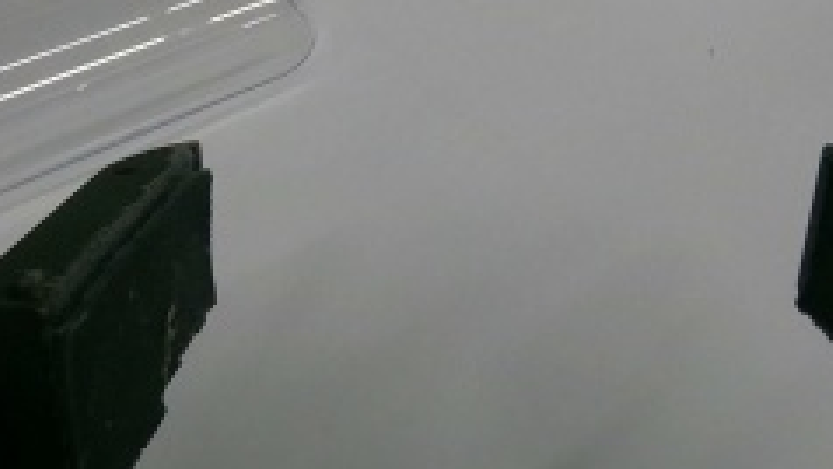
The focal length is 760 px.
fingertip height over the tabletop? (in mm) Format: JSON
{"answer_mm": 79}
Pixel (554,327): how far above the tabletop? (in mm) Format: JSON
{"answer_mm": 0}
